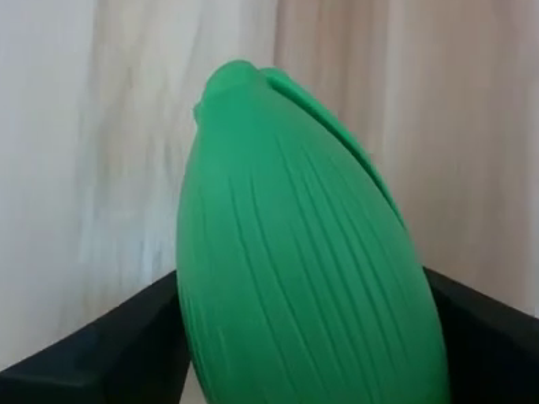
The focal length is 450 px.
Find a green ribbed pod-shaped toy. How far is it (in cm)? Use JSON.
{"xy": [309, 307], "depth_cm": 7.1}
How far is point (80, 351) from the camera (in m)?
0.06
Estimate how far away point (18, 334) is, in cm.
12.2
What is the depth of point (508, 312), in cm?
7.7
